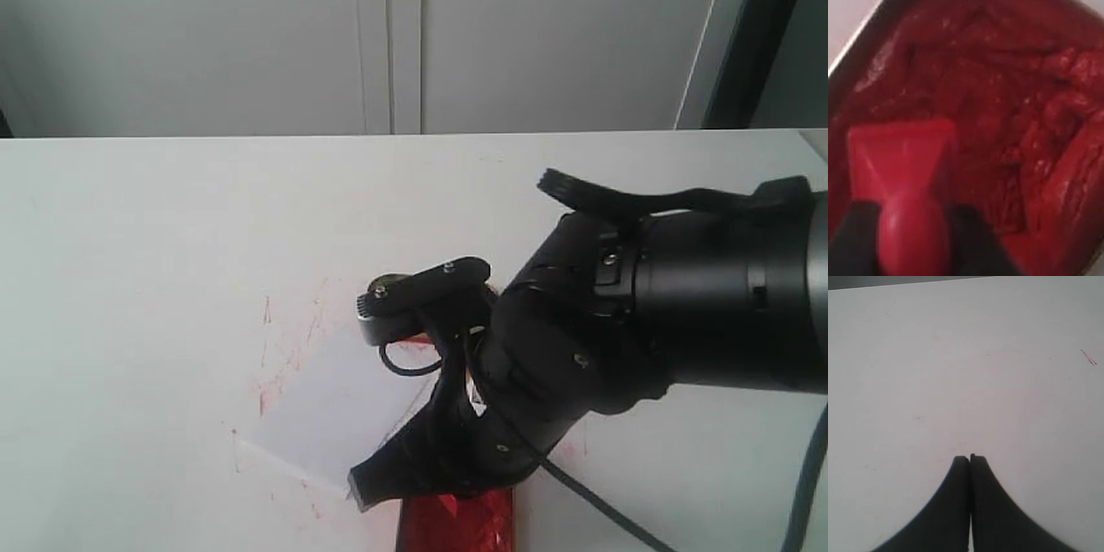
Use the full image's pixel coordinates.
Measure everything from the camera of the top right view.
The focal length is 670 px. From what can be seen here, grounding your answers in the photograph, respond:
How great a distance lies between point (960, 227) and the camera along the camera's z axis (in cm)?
10.9

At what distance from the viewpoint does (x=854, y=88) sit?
17.5 cm

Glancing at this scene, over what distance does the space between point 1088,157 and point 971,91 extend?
0.114 feet

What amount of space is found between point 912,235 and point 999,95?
88mm

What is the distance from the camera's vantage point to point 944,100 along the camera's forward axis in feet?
0.59

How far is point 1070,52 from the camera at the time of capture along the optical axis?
0.586 ft

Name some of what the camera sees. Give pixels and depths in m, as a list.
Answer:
- stamp (901, 168): 0.114 m

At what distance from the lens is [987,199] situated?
0.18 meters

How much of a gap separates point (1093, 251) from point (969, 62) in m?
0.06

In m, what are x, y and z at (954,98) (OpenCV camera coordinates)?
(-0.003, -0.011, 0.180)

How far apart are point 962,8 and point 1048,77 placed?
0.096ft

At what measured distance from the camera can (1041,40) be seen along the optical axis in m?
0.18

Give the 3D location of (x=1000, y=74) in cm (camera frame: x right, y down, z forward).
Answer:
(0.9, -1.7, 18.0)

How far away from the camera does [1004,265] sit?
0.319 feet

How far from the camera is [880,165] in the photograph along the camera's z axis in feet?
0.38
